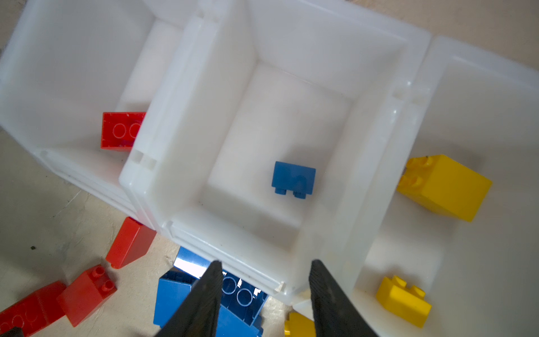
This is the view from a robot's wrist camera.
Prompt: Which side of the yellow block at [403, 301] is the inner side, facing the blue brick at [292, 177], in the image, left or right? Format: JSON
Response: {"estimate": "left"}

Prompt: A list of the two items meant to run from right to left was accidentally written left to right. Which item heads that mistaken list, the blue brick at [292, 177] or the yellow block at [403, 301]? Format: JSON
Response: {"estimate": "the blue brick"}

